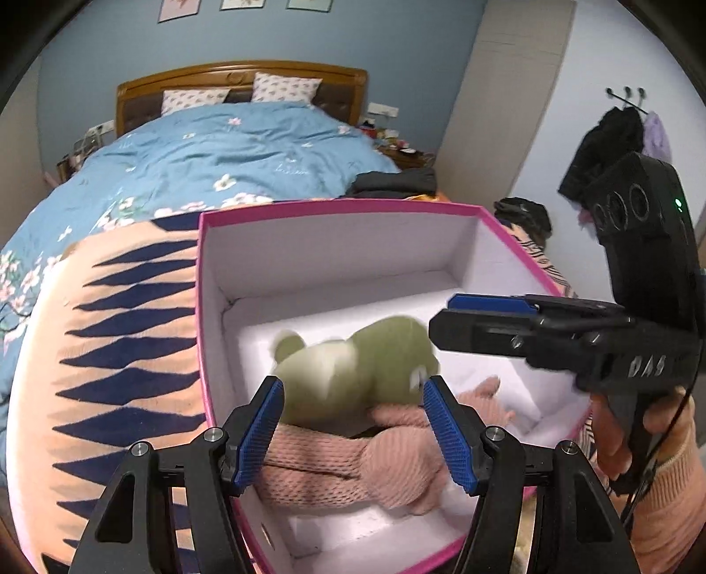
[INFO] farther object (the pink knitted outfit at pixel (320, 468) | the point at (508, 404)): the point at (508, 404)
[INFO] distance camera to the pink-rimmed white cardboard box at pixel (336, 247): 24.7 centimeters
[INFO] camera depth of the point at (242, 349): 22.0 centimeters
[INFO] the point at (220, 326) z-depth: 20.1 centimeters
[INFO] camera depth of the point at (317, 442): 15.5 centimeters
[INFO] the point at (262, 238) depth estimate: 20.6 centimeters
